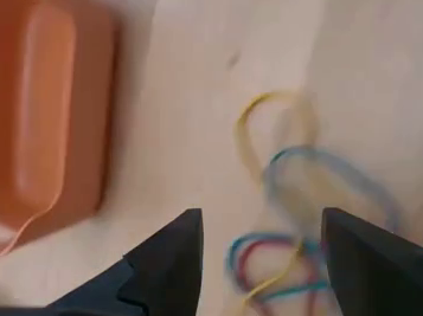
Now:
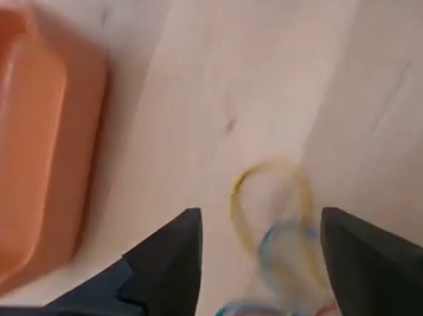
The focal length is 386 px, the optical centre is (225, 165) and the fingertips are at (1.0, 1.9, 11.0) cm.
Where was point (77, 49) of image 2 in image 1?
[86, 6]
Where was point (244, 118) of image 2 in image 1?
[245, 57]
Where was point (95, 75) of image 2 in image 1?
[103, 25]
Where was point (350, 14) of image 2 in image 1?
out of view
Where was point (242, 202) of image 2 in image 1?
[250, 130]
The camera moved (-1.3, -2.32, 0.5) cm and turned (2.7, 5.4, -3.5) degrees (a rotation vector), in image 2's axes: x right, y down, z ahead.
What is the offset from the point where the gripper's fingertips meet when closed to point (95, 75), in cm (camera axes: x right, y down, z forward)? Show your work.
In image 1: (103, 25)
Lens distortion: small
With the camera's turn undone = (103, 25) rotated by (-2.7, -5.4, 3.5) degrees = (73, 33)
Disparity in y = 33 − 75 = -42 px
Pixels from centre = 33 − 165 = -132 px
Depth = (focal length × move down − pixels from centre × move ahead) / disparity = (386 × (-2.32) − (-132) × 0.5) / (-42) = (-895.52 − (-66)) / (-42) = -829.52 / (-42) = 19.8 cm
Right of the camera = (x − centre x) × depth / focal length = (95 − 225) × 19.8 / 386 = -6.7 cm
Down from the camera = (y − centre y) × depth / focal length = (75 − 165) × 19.8 / 386 = -4.6 cm
Offset = (right, down, depth) − fingertips = (-6.7, -4.6, 19.8) − (1.0, 1.9, 11.0) = (-7.7, -6.5, 8.8) cm
Would the fingertips close on that exact spot? no
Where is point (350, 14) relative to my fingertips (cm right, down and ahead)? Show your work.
In image 1: out of view, so can't triangulate
Depth ≈ 16.0 cm
Right of the camera = (x − centre x) × depth / focal length = (350 − 225) × 16.0 / 386 = 5.2 cm
Down from the camera = (y − centre y) × depth / focal length = (14 − 165) × 16.0 / 386 = -6.3 cm
Offset = (right, down, depth) − fingertips = (5.2, -6.3, 16.0) − (1.0, 1.9, 11.0) = (4.2, -8.2, 5.0) cm
Would the fingertips close on that exact spot? no
